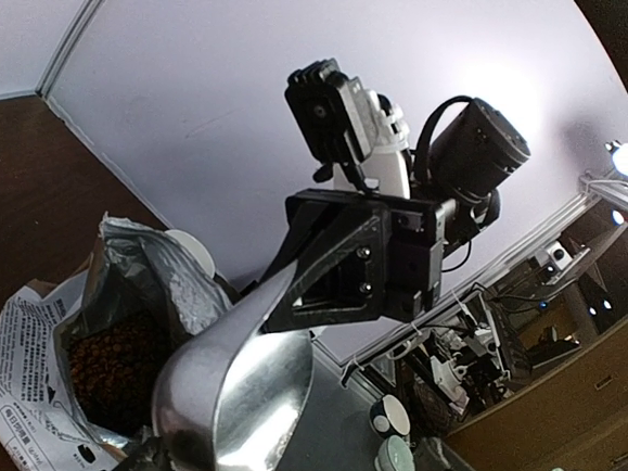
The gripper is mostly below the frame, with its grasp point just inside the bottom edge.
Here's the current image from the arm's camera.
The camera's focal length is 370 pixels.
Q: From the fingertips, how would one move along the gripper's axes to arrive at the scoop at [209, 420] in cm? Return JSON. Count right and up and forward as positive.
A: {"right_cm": -2.2, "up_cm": 1.5, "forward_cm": 0.1}
